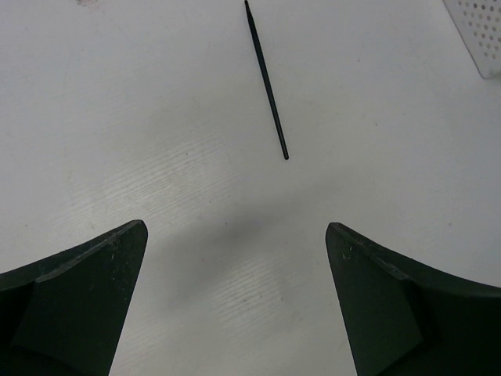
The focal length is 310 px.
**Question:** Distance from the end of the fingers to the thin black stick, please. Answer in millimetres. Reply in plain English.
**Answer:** The gap is 241 millimeters.

